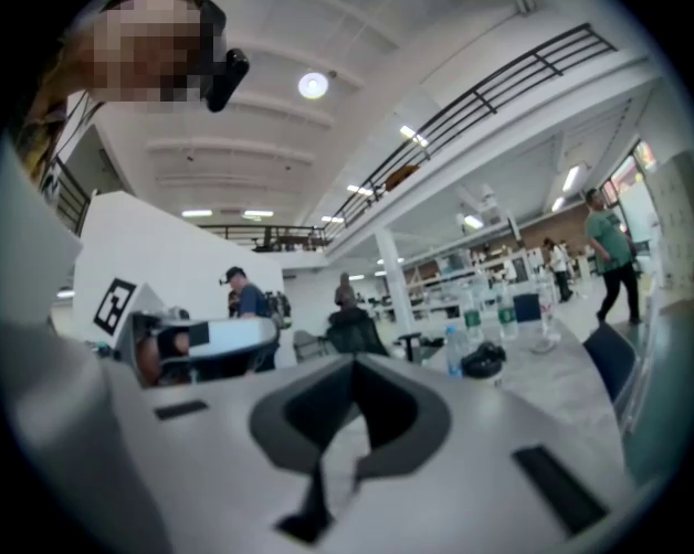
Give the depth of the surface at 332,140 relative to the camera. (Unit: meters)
4.19 m.

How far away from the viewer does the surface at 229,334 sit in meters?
0.12 m.

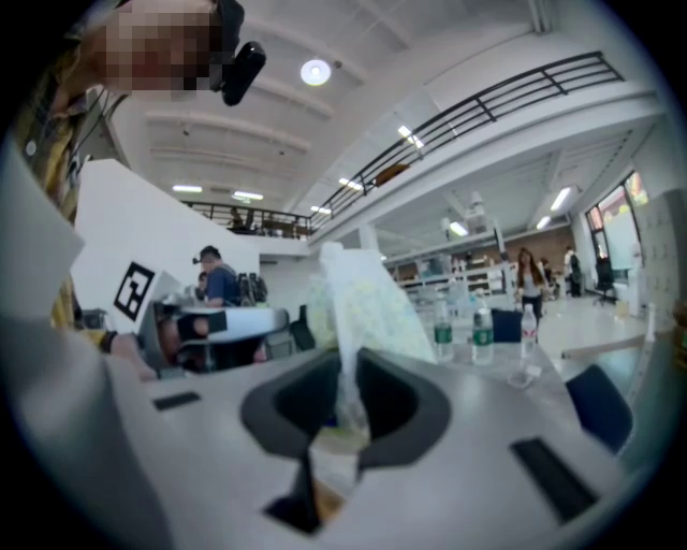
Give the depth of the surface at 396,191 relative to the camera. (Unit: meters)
2.34 m.

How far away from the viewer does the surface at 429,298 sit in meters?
2.16 m.

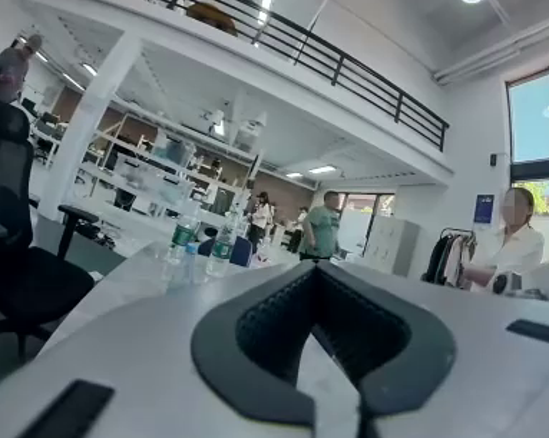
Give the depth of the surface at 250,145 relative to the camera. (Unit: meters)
2.40 m.

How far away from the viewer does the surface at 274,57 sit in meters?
2.05 m.

